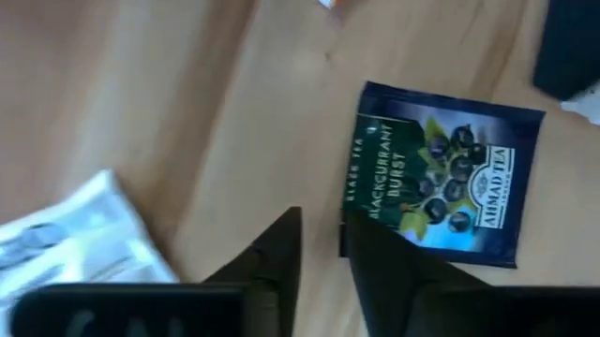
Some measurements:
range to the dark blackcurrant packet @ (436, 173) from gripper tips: 0.05 metres
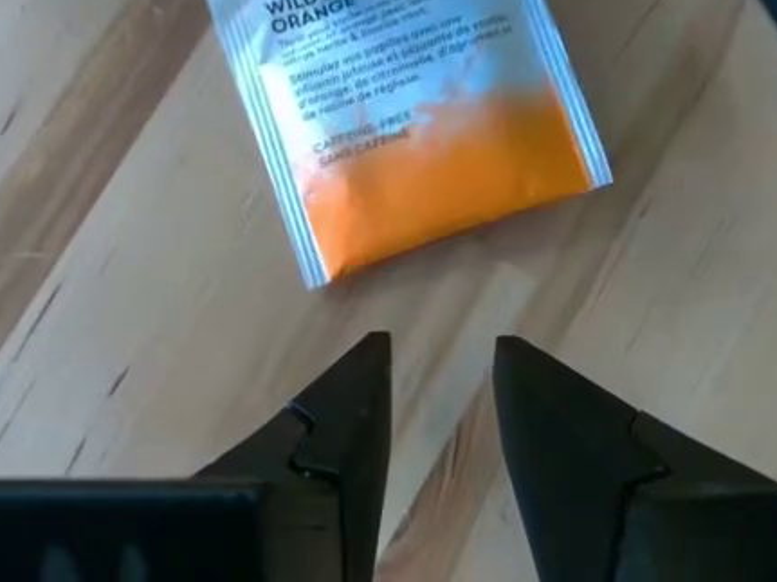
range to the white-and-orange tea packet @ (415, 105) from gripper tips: 0.05 metres
